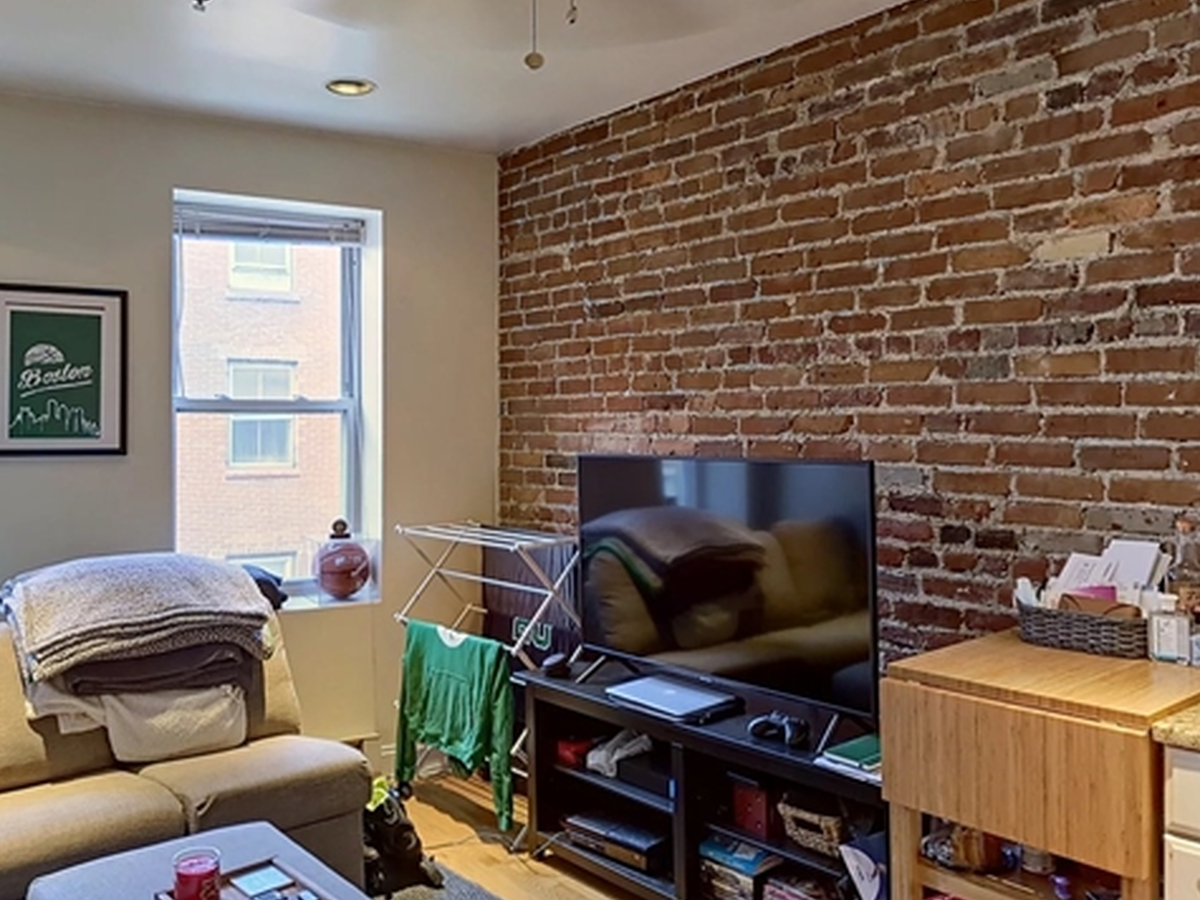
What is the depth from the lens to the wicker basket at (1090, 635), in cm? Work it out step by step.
Edge pixels: (1016, 625), (1148, 639)
Real size across the view ≈ 28.3 cm
Apparent size = √((1148 − 1016)² + (639 − 625)²) = 133 px
Focal length ≈ 1070 px
Depth = focal length × real size / apparent size = 1070 × 28.3 / 133 = 227.7 cm
